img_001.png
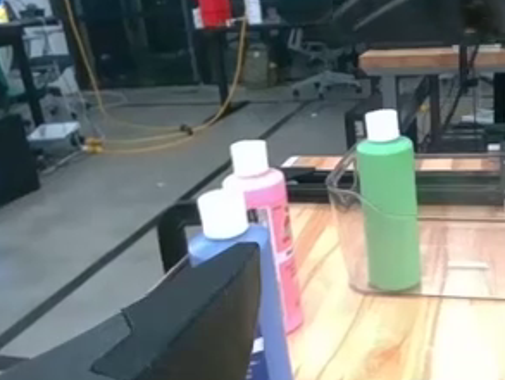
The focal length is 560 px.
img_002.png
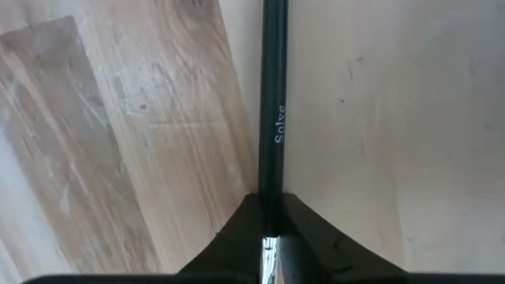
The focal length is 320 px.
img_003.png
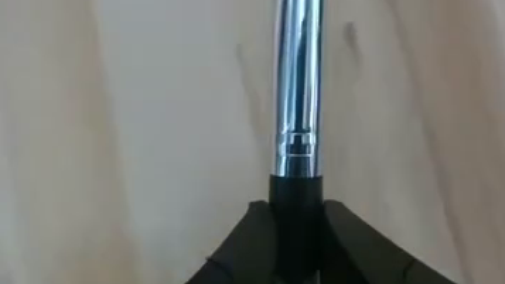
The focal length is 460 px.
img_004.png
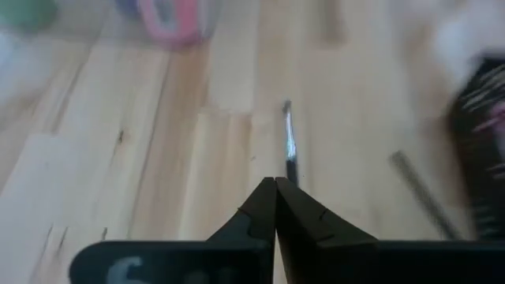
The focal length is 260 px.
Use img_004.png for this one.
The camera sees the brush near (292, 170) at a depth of 19 centimetres.
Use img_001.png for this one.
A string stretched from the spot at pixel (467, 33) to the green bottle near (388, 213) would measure 17 centimetres.
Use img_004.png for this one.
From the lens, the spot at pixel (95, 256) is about 3 centimetres away.
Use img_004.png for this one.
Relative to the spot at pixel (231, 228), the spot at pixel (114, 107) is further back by 14 centimetres.
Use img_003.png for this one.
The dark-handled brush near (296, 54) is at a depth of 9 centimetres.
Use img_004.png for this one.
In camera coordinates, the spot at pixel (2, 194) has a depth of 18 centimetres.
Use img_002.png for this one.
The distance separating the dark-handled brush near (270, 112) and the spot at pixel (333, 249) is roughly 4 centimetres.
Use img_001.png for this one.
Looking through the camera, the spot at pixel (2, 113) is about 364 centimetres away.
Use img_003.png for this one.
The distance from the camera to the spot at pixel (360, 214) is 14 centimetres.
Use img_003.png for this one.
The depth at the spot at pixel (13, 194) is 14 centimetres.
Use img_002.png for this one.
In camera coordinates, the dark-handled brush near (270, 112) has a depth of 9 centimetres.
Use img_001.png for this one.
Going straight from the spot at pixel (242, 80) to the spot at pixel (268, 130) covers 118 centimetres.
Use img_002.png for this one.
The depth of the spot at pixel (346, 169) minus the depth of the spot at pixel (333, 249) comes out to 3 centimetres.
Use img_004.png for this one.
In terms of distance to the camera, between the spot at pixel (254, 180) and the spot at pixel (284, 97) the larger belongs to the spot at pixel (284, 97).
